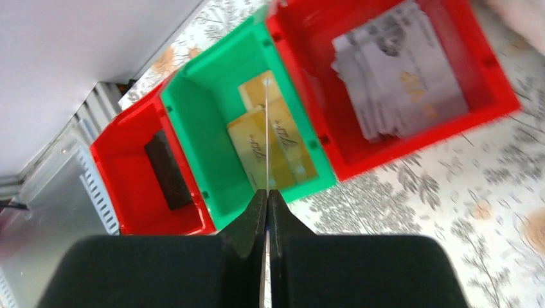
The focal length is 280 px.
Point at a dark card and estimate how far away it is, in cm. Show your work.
Position in the image: (167, 170)
Opposite edges: (153, 137), (181, 207)
Size in the image = √((181 − 153)² + (207 − 137)²) = 75 px
Actual size ≈ 9.6 cm
Distance from the camera = focal length × actual size ÷ size in the image = 280 × 9.6 ÷ 75 = 35.8 cm
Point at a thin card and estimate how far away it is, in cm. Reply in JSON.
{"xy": [265, 141], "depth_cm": 29.5}
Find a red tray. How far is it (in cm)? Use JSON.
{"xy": [488, 70], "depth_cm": 16.6}
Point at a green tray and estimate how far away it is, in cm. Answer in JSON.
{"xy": [205, 141], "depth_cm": 27.6}
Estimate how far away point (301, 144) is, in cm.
28.0
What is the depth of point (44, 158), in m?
0.469
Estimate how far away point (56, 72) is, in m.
0.340
